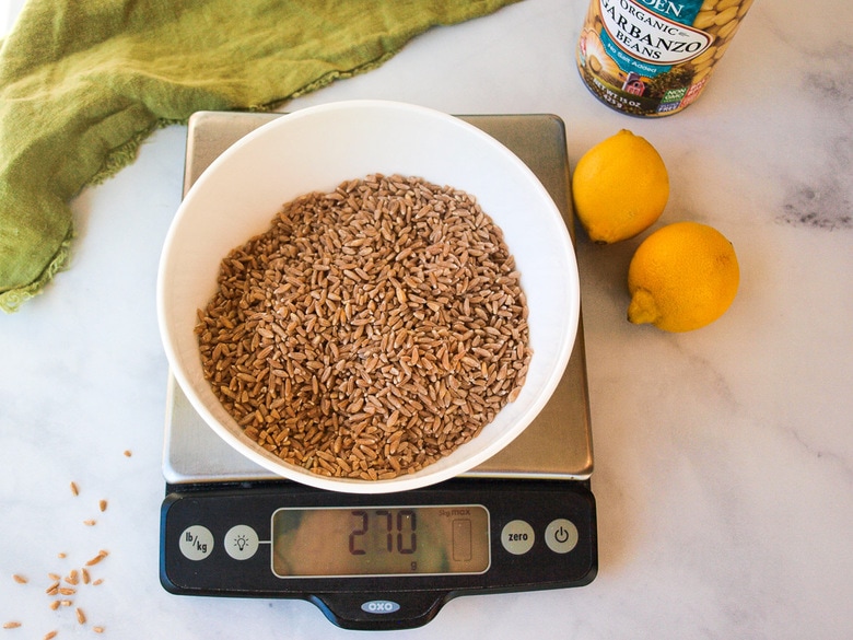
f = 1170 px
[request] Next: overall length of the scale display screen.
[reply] around 8.9 cm
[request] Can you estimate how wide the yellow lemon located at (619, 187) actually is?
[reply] around 5.1 cm
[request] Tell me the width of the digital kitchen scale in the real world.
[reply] around 19.6 cm
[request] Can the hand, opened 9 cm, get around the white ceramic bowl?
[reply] no
